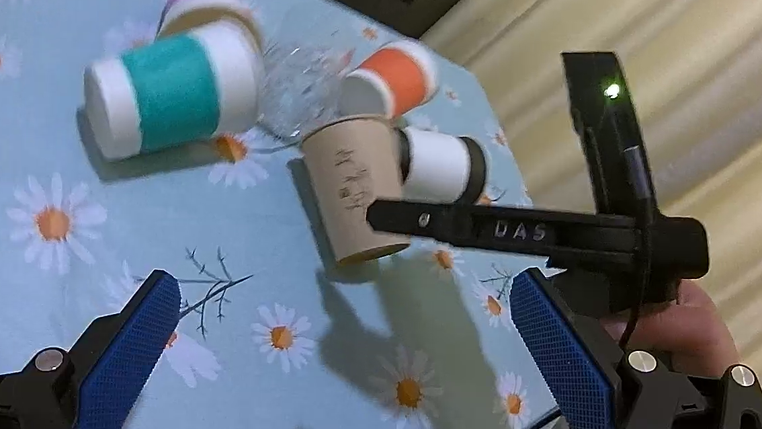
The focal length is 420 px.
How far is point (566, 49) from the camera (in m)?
1.000
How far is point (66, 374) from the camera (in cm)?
6.1
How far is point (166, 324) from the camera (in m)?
0.099
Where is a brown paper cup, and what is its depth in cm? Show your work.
Pixel: (351, 156)
Opposite edges: (316, 199), (400, 177)
Span in the image = √((400 - 316)² + (199 - 177)²) = 87 px
True span ≈ 5.7 cm
Depth = focal length × true span / span in the image = 420 × 5.7 / 87 = 27.5 cm
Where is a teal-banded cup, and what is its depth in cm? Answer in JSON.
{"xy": [187, 86], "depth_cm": 20.6}
